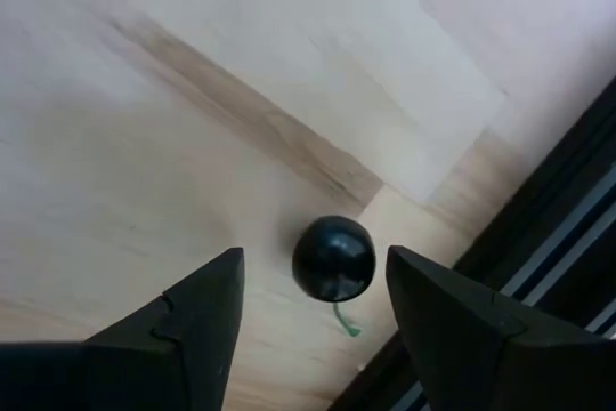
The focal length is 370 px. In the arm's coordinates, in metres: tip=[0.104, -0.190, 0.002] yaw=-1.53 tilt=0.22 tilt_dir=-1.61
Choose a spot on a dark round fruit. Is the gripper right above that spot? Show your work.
Dark round fruit: pixel (333, 259)
Where the gripper would land: (325, 267)
Error right in the image ~ 0.001 m
Error up in the image ~ 0.005 m
Image right, in the arm's axes = (cos(yaw), sin(yaw)) = (cos(-1.53), sin(-1.53)) = (0.041, -0.999)
Image up, in the arm's axes = (-sin(yaw), cos(yaw)) = (0.999, 0.041)
Move = error right * image right + error up * image up = 0.001 * (0.041, -0.999) + 0.005 * (0.999, 0.041) = (0.005, -0.001) m
Target = tip + move = (0.104, -0.190) + (0.005, -0.001) = (0.109, -0.191) m
Length of the move = sqrt(0.005**2 + (-0.001)**2) = 0.005 m
Lined up (within 0.02 m)? 0.005 < 0.02, so yes
